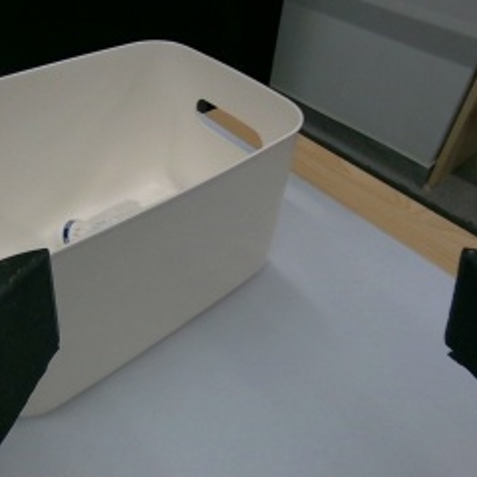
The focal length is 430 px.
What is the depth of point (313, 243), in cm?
41.1
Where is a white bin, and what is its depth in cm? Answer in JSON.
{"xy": [76, 144], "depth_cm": 37.8}
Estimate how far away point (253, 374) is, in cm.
31.4
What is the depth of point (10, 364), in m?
0.073
